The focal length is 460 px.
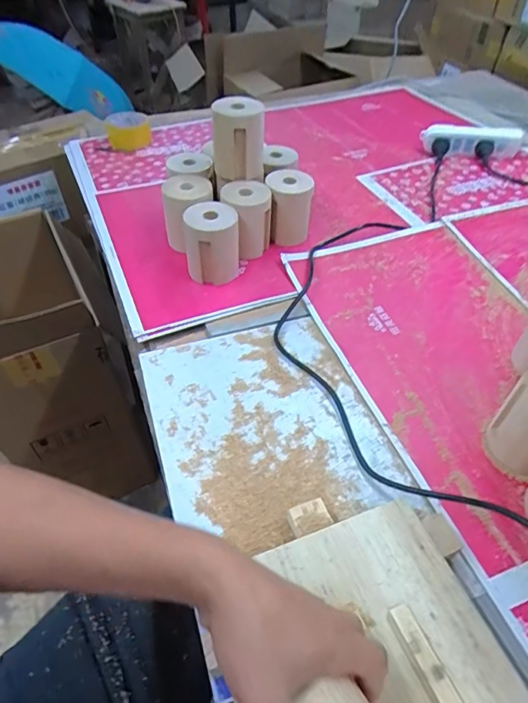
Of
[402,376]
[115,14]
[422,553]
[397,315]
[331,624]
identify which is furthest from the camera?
[115,14]

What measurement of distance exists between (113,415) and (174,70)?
1.902 meters

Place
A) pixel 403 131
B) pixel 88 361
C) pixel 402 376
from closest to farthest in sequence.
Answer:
pixel 402 376, pixel 88 361, pixel 403 131

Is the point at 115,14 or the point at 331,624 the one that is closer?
the point at 331,624

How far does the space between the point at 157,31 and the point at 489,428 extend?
2.561 m

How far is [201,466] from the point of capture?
1.681 ft

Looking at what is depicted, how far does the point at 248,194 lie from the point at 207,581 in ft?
1.873

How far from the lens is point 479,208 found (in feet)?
2.847

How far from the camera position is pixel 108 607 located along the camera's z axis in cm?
45.3

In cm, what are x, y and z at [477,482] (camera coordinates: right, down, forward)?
(23.6, 14.5, 50.7)

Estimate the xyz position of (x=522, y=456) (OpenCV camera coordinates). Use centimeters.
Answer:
(27.8, 11.3, 49.3)

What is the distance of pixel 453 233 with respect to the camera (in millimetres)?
807

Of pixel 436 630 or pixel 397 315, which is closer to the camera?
pixel 436 630

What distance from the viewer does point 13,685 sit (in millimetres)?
424

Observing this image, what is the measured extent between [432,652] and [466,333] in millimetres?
428

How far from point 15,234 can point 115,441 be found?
55.6 cm

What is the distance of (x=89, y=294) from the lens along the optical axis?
1.266m

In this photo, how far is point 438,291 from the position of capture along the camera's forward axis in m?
0.717

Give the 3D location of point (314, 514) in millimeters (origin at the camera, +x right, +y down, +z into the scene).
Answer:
(49, 159, 450)

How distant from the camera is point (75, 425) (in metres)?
0.973

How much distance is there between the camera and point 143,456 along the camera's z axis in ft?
3.504

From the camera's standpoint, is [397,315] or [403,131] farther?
[403,131]

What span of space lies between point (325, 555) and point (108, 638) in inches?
8.84
